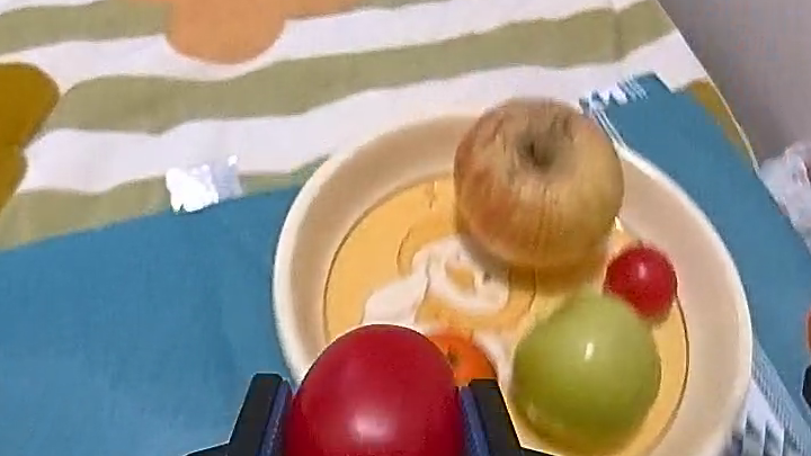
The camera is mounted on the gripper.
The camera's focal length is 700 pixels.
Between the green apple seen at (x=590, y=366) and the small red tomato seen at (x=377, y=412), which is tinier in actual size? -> The small red tomato
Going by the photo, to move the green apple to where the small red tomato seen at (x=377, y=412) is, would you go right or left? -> Left
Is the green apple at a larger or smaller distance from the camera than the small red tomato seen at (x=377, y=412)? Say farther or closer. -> Farther
